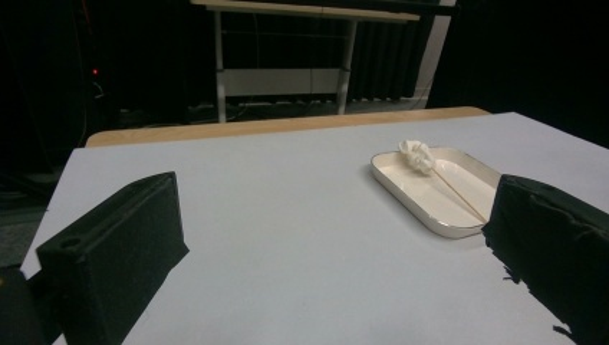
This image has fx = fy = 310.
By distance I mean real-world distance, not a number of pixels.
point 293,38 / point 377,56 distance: 0.82 m
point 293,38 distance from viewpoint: 1.80 m
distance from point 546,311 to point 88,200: 0.41 m
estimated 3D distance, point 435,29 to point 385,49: 0.49 m
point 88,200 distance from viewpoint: 0.30 m
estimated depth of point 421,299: 0.24 m
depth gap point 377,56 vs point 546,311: 2.11 m
